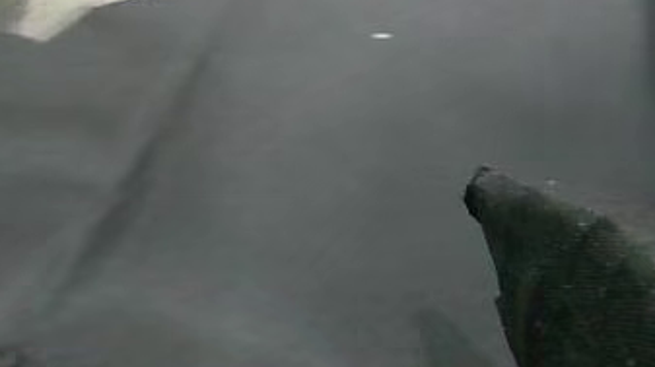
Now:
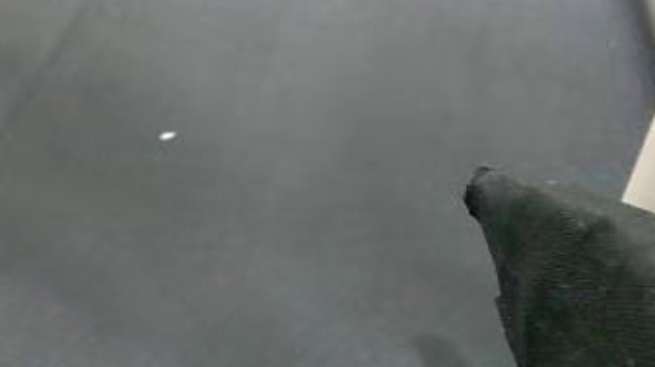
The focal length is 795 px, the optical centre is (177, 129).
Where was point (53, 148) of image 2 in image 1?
[280, 39]
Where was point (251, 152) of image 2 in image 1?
[469, 55]
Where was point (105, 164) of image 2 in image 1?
[333, 55]
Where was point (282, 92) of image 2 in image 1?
[490, 8]
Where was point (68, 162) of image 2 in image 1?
[297, 51]
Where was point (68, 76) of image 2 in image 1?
out of view
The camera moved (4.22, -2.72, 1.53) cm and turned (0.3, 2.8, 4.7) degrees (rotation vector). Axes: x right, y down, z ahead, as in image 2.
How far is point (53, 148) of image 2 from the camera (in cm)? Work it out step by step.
Match in image 1: (280, 39)
Lens distortion: small
Corrected for the turn = (280, 39) rotated by (-0.3, -2.8, -4.7) degrees = (233, 37)
Shift in x = 233 - 53 = 180 px
Pixels from centre = 233 - 177 = 56 px
Depth = (focal length * move right - pixels from centre * move ahead) / shift = (795 * 4.22 - 56 * 1.53) / 180 = (3354.9 - 85.68) / 180 = 3269.22 / 180 = 18.2 cm
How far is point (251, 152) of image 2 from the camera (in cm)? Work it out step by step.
Match in image 1: (469, 55)
Lens distortion: small
Corrected for the turn = (469, 55) rotated by (-0.3, -2.8, -4.7) degrees = (419, 39)
Shift in x = 419 - 251 = 168 px
Pixels from centre = 419 - 177 = 242 px
Depth = (focal length * move right - pixels from centre * move ahead) / shift = (795 * 4.22 - 242 * 1.53) / 168 = (3354.9 - 370.26) / 168 = 2984.64 / 168 = 17.8 cm
